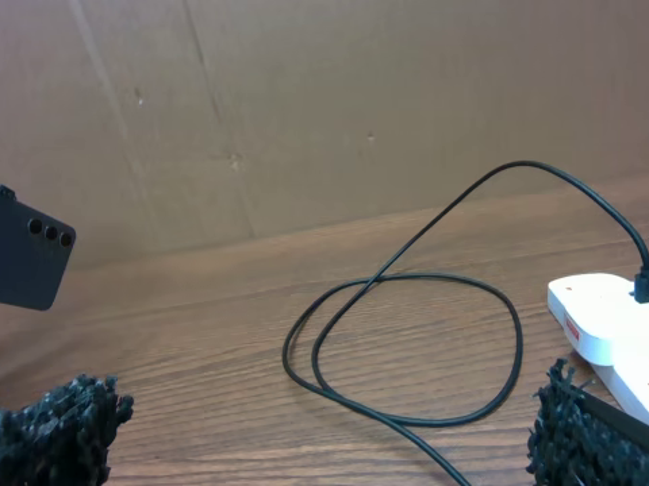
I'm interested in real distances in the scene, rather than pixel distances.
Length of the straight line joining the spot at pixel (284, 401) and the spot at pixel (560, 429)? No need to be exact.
roughly 11 inches
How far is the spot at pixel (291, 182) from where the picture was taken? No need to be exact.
roughly 24 inches
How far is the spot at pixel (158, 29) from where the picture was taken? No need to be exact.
roughly 21 inches
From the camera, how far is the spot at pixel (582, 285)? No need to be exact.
roughly 14 inches
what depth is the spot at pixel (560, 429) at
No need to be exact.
roughly 3 inches
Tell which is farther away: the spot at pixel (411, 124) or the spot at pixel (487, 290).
the spot at pixel (411, 124)
